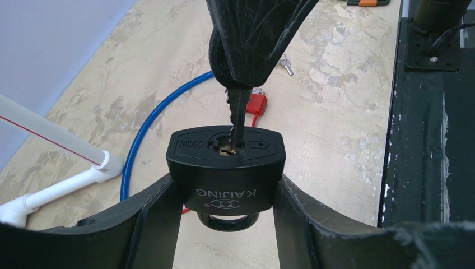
Operator: Grasp planning: width of the black padlock at (226, 162) (meters)? Digits only.
Robot: 0.054
Operator: Not the pixel distance, the real one: how far is the black padlock at (226, 162) from the red tag at (257, 104) (meters)? Digits only.
Robot: 0.302
Operator: Compare the depth of the bench at (336, 124) and the small loose key at (285, 65); which is closer to the camera?
Robot: bench
